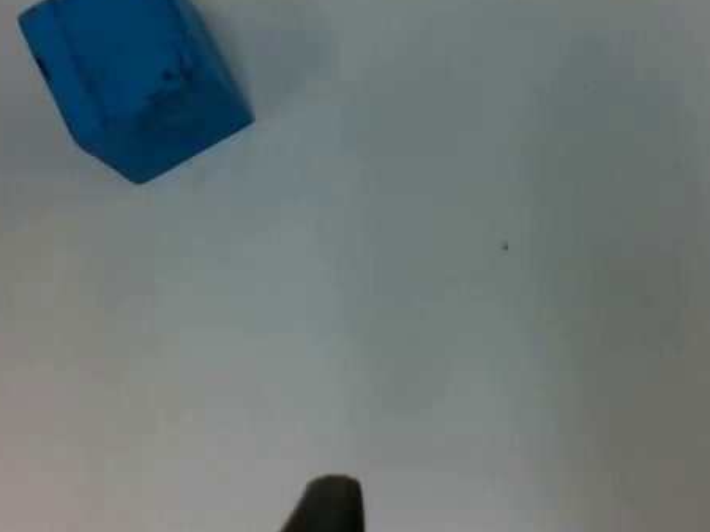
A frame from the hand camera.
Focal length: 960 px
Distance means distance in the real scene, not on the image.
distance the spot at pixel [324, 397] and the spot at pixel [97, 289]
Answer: Approximately 3.6 inches.
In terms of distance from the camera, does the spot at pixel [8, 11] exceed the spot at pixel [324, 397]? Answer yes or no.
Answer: Yes.
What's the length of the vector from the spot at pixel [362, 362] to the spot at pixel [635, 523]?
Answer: Estimated: 4.0 inches.
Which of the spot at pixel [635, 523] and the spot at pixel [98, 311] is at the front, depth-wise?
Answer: That would be the spot at pixel [635, 523].
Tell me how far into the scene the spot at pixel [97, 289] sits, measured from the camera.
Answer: Around 13.8 inches.
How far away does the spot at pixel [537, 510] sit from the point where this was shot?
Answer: Somewhere near 12.1 inches.
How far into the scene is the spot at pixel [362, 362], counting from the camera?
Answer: Its depth is about 12.9 inches.
